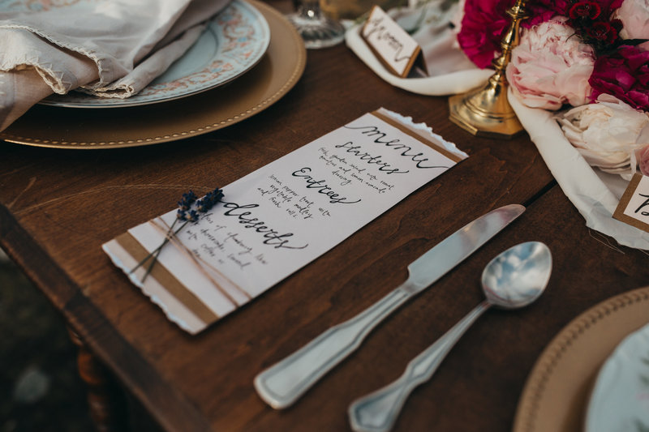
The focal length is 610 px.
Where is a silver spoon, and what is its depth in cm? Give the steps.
Position in the image: (500, 292)
Opposite edges: (354, 429), (547, 246)
Size in pixels = √((547 - 354)² + (429 - 246)²) = 266 px
True size ≈ 16.1 cm
Depth = focal length · true size / size in pixels = 610 · 16.1 / 266 = 36.9 cm
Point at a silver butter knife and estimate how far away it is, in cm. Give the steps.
Position in the image: (359, 326)
Opposite edges: (264, 399), (517, 204)
Size in pixels = √((517 - 264)² + (399 - 204)²) = 319 px
True size ≈ 18.2 cm
Depth = focal length · true size / size in pixels = 610 · 18.2 / 319 = 34.8 cm
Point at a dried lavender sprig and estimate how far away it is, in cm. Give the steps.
Position in the image: (186, 218)
Opposite edges: (141, 280), (216, 188)
Size in pixels = √((216 - 141)² + (280 - 188)²) = 119 px
True size ≈ 7.9 cm
Depth = focal length · true size / size in pixels = 610 · 7.9 / 119 = 40.5 cm
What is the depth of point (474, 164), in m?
0.475
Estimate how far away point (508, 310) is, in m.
0.369
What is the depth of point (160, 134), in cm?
44.4
